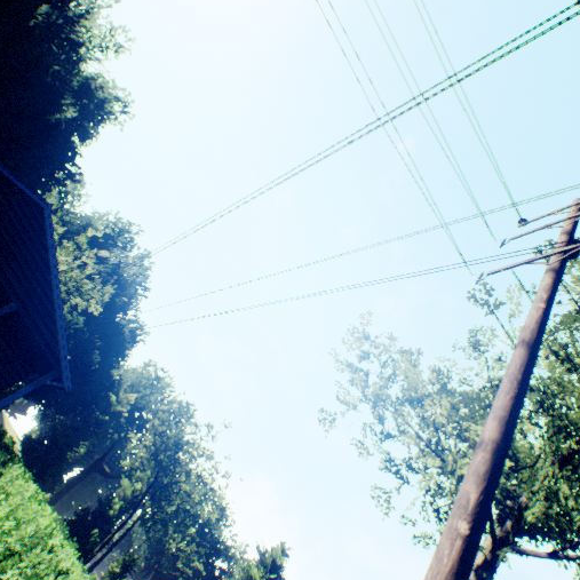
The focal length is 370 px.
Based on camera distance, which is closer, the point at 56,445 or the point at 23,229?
the point at 23,229

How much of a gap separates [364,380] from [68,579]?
15427 mm

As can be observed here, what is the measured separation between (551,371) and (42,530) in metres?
20.3

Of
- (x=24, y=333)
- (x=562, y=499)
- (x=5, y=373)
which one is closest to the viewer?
(x=562, y=499)

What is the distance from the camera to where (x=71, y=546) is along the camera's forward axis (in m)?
15.2

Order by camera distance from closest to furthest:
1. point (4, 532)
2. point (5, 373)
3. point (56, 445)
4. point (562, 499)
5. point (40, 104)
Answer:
point (562, 499), point (5, 373), point (4, 532), point (40, 104), point (56, 445)

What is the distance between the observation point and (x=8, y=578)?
46.7ft

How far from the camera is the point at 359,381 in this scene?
69.4ft

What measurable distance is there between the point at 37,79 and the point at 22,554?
43.8 metres

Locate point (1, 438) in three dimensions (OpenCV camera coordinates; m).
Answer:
(-27.06, 13.87, 34.48)

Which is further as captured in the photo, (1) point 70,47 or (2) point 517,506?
(1) point 70,47

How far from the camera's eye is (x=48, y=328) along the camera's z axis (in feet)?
39.2

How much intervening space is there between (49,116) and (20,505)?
38.4 m

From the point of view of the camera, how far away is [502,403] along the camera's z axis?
10.9 feet

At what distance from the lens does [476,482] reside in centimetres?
273

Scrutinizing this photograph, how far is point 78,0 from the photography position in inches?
1662

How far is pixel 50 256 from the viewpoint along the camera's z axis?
38.8 feet

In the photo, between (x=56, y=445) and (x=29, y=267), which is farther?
(x=56, y=445)

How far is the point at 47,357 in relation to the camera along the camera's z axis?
39.2ft

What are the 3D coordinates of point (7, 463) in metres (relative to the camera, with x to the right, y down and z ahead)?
(-20.88, 12.77, 27.21)

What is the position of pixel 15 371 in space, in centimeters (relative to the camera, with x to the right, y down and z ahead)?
(-1141, 334, 1519)

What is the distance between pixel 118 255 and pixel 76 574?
2929 inches

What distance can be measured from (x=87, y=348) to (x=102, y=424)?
32.0 metres
